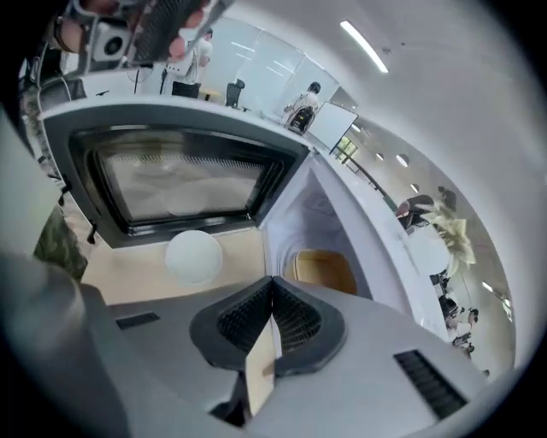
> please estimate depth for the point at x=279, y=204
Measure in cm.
about 33 cm
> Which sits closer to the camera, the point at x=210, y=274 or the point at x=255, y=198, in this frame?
the point at x=210, y=274
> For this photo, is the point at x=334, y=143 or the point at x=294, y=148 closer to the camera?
the point at x=294, y=148
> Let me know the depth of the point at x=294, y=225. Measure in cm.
about 40 cm
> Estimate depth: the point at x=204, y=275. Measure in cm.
about 23 cm
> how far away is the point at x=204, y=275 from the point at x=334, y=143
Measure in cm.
about 302 cm
